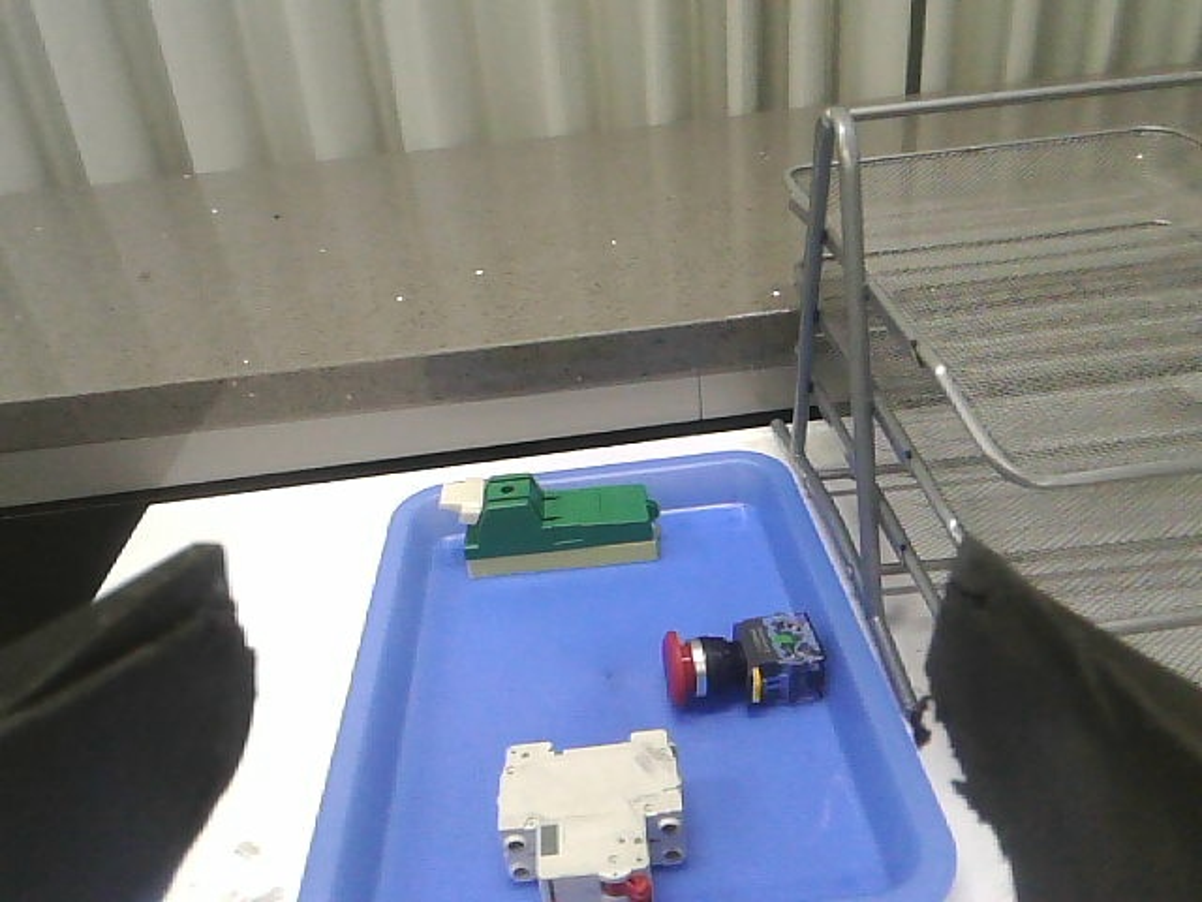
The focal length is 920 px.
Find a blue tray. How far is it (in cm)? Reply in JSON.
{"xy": [808, 797], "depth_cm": 41.7}
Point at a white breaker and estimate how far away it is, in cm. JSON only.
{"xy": [590, 816], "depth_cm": 37.9}
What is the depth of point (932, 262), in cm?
55.2
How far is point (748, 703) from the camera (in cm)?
46.6
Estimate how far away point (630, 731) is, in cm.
45.8
